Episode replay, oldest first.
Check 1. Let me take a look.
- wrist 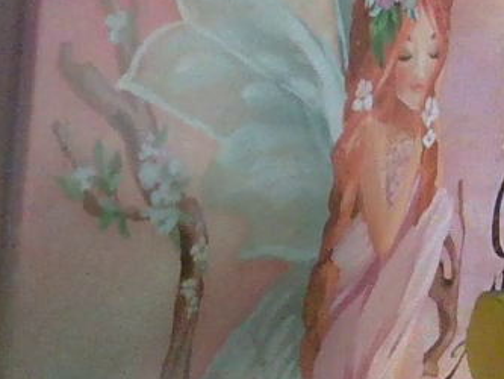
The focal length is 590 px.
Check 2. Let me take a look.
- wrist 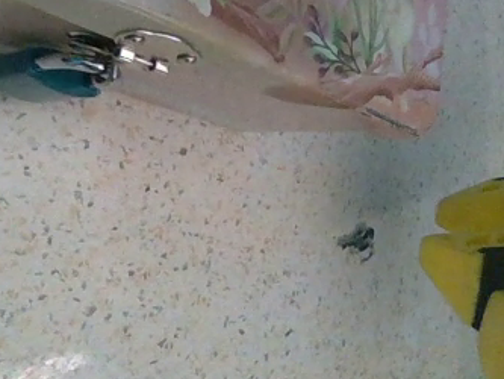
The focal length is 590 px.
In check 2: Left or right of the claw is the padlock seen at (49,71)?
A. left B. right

A

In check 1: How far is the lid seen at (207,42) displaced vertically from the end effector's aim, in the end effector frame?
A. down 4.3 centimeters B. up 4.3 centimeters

B

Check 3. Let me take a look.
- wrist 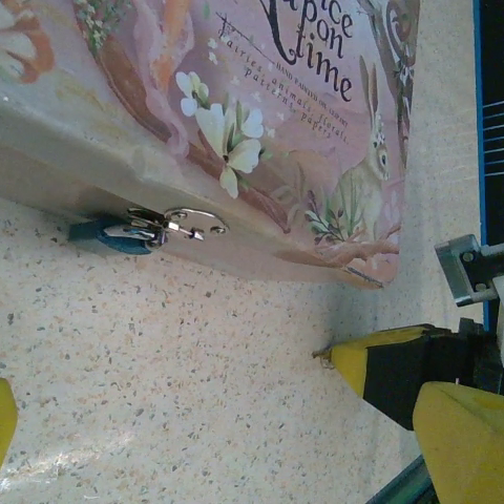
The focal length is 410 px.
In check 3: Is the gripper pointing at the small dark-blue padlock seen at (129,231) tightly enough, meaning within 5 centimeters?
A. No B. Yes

B

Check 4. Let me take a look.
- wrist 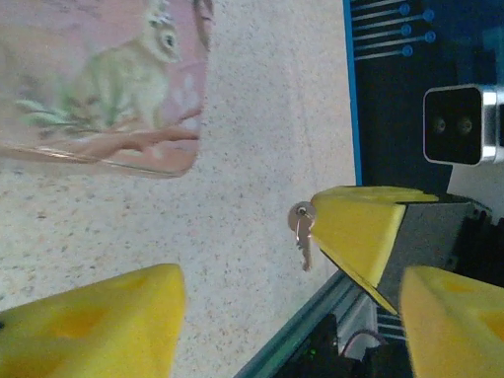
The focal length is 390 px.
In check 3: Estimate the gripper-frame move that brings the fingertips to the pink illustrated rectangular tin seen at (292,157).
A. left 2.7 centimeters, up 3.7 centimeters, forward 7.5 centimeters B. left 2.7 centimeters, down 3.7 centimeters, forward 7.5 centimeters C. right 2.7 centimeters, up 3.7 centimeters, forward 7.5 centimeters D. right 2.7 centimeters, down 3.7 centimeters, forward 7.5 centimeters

C

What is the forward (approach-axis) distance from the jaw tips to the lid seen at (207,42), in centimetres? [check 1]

0.9 centimeters

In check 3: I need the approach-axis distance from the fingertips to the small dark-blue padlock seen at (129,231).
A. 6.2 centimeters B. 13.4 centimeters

A

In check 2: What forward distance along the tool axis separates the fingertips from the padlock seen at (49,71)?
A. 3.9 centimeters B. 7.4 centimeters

B

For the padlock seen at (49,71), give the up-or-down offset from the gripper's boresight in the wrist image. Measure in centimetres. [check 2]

Up 0.9 centimeters

